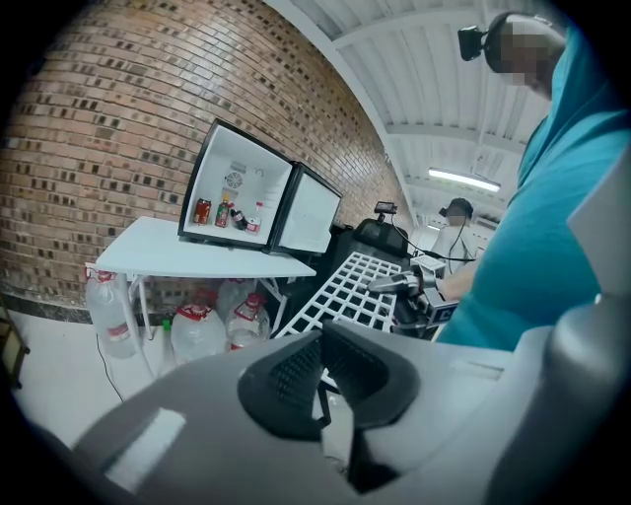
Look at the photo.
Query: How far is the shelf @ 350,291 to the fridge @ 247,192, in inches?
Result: 29 in
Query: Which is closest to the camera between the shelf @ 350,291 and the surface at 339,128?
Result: the shelf @ 350,291
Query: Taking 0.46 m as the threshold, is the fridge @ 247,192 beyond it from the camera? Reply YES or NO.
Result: YES
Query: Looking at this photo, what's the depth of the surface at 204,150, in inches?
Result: 15 in
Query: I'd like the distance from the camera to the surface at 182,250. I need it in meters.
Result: 0.41 m
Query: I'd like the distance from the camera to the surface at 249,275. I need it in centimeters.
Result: 46 cm
